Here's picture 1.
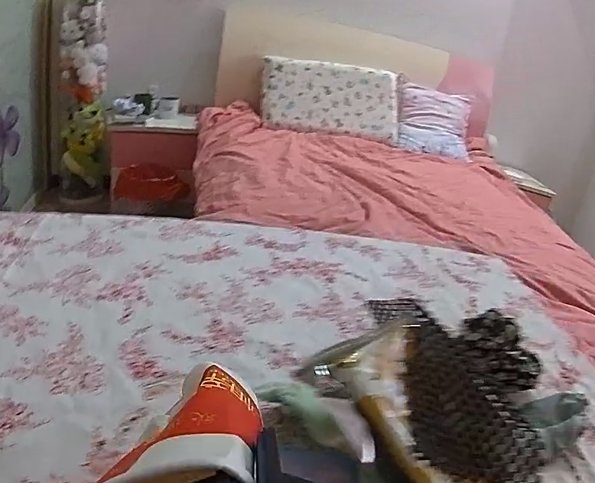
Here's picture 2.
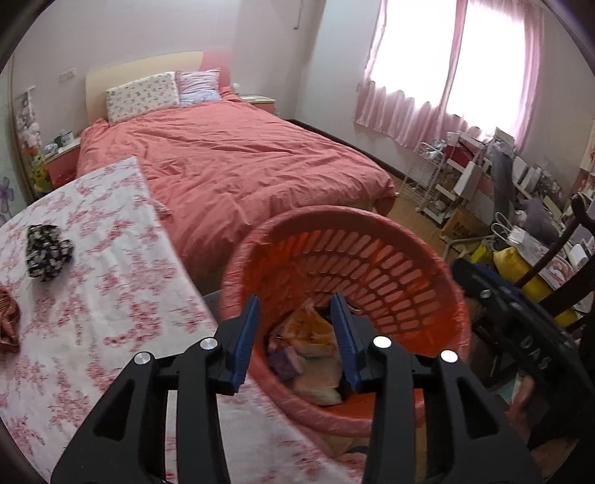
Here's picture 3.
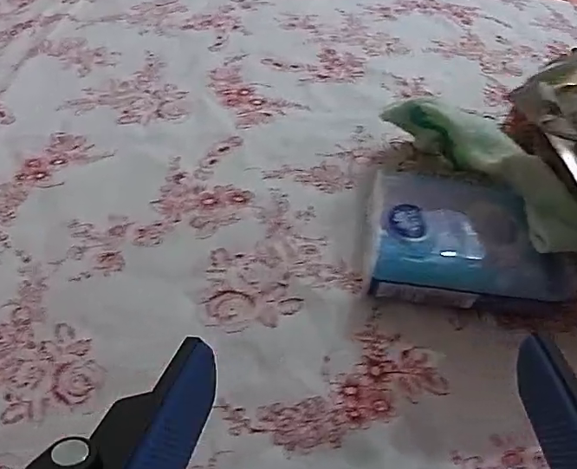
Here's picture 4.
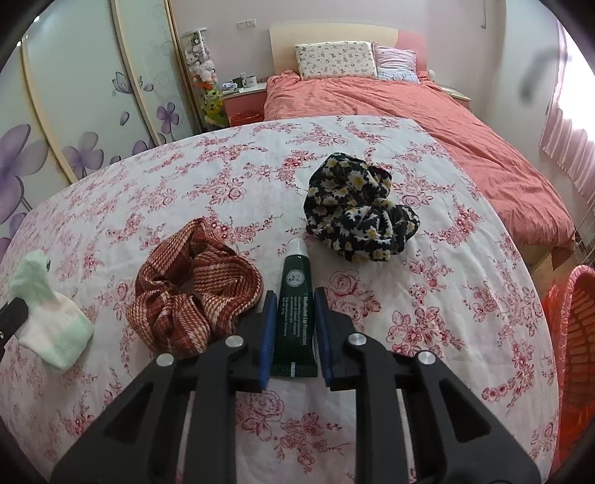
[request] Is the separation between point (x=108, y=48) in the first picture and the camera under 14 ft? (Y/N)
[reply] Y
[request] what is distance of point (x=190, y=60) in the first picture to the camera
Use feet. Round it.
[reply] 8
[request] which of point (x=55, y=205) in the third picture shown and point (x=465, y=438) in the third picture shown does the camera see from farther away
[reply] point (x=55, y=205) in the third picture shown
